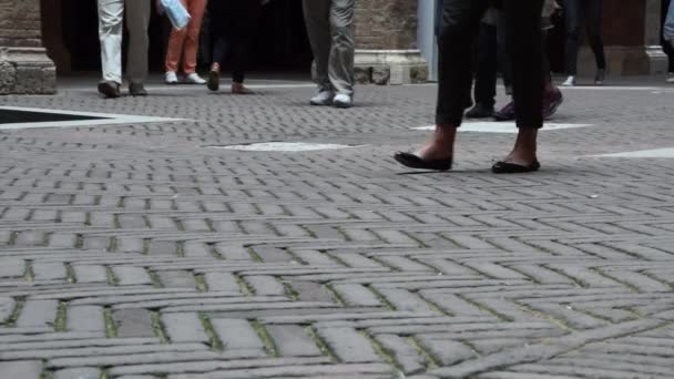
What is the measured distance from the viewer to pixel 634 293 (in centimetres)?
378

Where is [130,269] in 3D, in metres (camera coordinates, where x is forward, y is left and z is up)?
(4.07, 0.54, -0.21)

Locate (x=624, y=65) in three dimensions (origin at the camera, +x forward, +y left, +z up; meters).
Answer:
(21.89, -4.05, 1.74)

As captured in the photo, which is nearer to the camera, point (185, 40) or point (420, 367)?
point (420, 367)

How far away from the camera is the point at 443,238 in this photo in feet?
15.3

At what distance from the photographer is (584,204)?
218 inches

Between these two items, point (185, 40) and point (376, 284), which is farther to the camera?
point (185, 40)

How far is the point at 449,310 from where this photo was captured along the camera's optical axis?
354 centimetres

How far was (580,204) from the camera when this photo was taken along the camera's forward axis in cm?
553

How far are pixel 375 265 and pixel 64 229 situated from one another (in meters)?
1.17

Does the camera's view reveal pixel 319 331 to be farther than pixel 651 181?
No

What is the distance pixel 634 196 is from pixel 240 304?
2549 millimetres

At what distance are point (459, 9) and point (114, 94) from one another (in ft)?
22.2

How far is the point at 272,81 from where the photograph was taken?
1817cm

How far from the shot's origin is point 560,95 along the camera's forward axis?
34.0 ft

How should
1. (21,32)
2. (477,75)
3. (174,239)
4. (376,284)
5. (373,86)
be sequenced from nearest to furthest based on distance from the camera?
(376,284) → (174,239) → (477,75) → (21,32) → (373,86)

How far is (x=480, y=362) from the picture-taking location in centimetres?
301

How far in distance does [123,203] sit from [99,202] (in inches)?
4.0

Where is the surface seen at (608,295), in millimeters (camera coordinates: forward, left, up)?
(3750, -654, -255)

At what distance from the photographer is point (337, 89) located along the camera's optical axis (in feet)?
39.0

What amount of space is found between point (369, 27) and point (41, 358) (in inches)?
589

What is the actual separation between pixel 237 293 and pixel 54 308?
450 mm

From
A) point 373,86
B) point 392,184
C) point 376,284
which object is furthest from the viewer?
point 373,86
